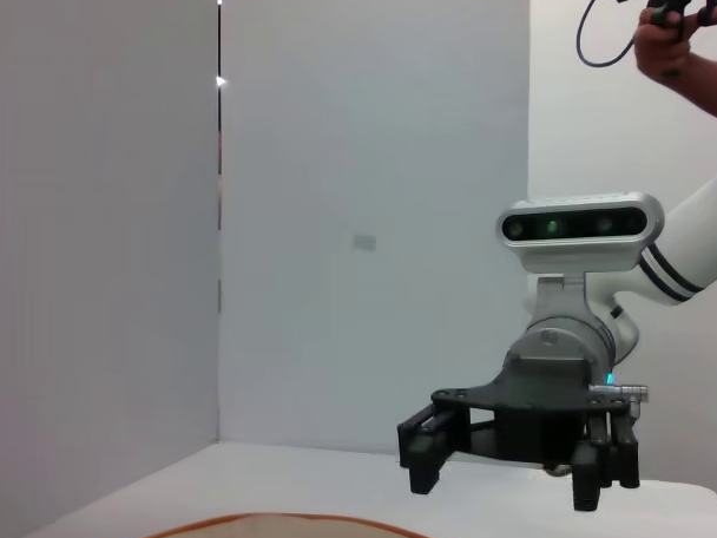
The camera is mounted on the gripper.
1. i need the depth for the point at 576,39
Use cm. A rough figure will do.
roughly 153 centimetres
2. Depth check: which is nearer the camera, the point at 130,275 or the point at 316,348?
the point at 130,275
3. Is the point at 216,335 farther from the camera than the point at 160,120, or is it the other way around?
the point at 216,335
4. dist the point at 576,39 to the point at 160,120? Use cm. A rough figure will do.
roughly 103 centimetres
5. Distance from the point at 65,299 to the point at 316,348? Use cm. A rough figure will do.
roughly 35 centimetres
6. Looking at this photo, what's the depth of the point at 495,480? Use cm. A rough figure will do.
roughly 76 centimetres
